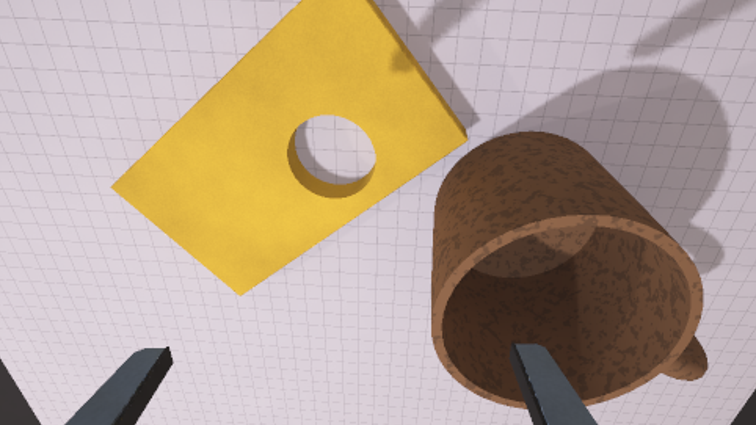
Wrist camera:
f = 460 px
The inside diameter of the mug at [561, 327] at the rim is 0.075 metres.
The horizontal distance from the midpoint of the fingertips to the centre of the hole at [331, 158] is 0.019 metres.
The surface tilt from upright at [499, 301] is 3°.
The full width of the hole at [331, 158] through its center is 0.035 metres.
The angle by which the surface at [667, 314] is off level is 88°.
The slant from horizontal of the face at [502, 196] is 88°.
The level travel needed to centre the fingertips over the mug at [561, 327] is 0.069 metres.
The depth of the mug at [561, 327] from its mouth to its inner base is 0.071 metres.
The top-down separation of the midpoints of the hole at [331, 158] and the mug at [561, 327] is 0.086 metres.
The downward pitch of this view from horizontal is 60°.
